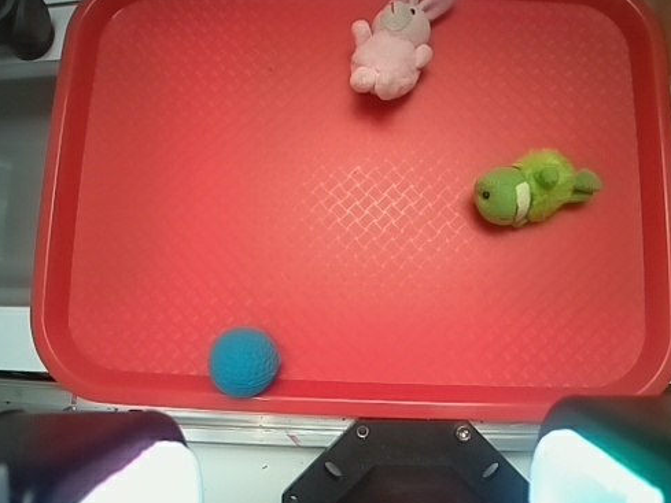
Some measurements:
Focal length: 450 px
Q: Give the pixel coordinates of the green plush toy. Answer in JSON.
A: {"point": [530, 189]}
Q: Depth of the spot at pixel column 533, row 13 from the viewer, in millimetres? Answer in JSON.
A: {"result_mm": 315}
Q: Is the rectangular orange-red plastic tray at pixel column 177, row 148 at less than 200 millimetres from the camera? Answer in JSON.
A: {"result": false}
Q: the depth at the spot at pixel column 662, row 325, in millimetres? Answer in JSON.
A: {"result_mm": 270}
